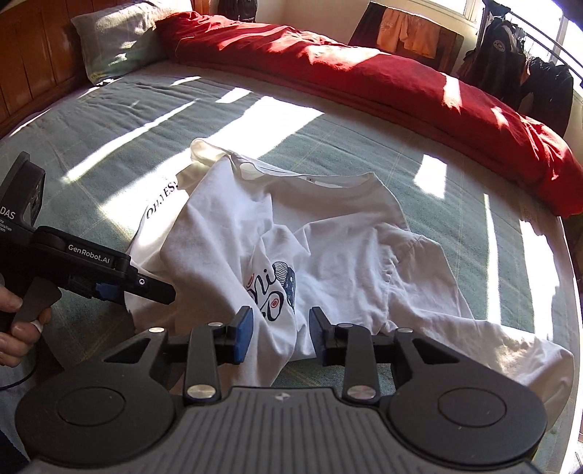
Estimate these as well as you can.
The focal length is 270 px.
- What's the depth to the crumpled white cotton T-shirt at (328,252)? Tell me briefly.
- Depth: 34.6 cm.
- What's the depth to the bed at (109,120)? Tell me briefly.
- Depth: 54.8 cm.
- What's the depth to the point at (162,156)? Tell me briefly.
- Depth: 45.6 cm.
- What's the depth to the point at (183,93)? Tell me briefly.
- Depth: 66.5 cm.
- What's the depth to the point at (149,160)? Tell me briefly.
- Depth: 44.7 cm.
- What's the depth to the point at (226,357)? Tell me briefly.
- Depth: 9.3 cm.
- Please tell me the depth of the point at (296,58) as seen from the camera. Tell me briefly.
- Looks like 68.3 cm.
